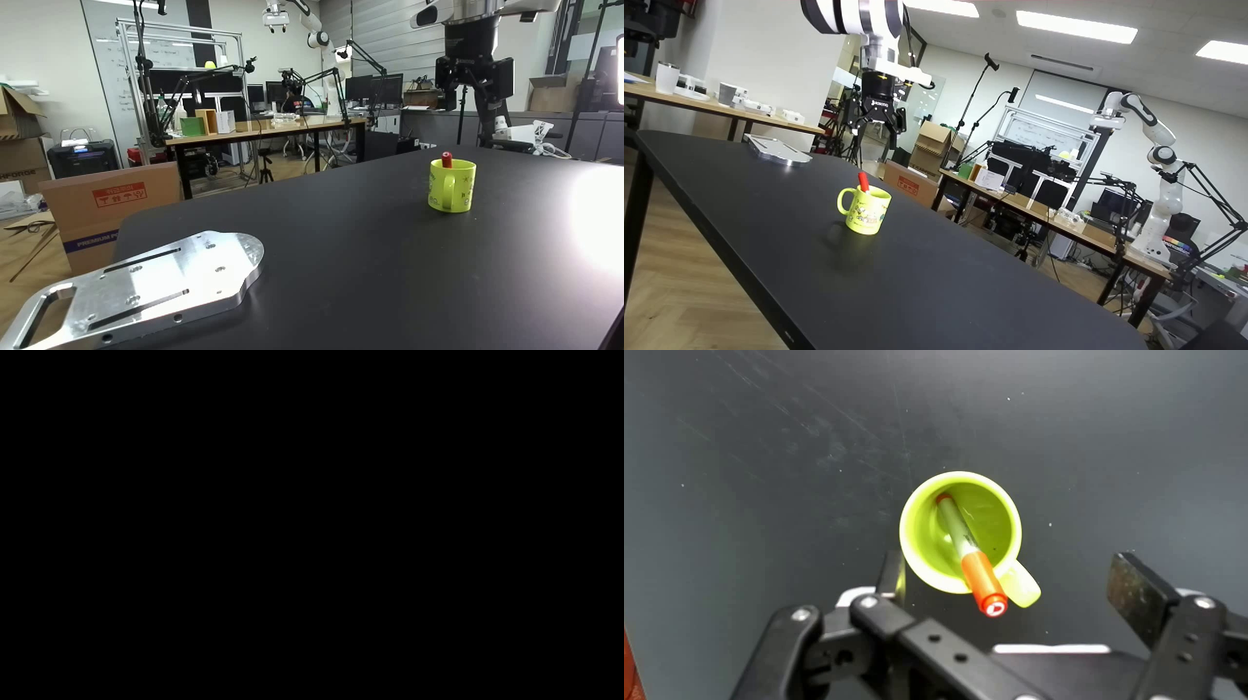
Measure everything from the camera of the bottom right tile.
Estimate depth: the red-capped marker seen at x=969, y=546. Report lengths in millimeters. 274 millimeters
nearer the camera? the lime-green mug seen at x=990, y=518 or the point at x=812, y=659 the point at x=812, y=659
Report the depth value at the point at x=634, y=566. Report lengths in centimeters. 43.2 centimeters
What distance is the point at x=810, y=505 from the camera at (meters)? 0.388 meters
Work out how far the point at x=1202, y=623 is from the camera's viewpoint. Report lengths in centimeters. 10.1 centimeters
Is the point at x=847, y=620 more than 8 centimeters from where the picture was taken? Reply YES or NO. YES
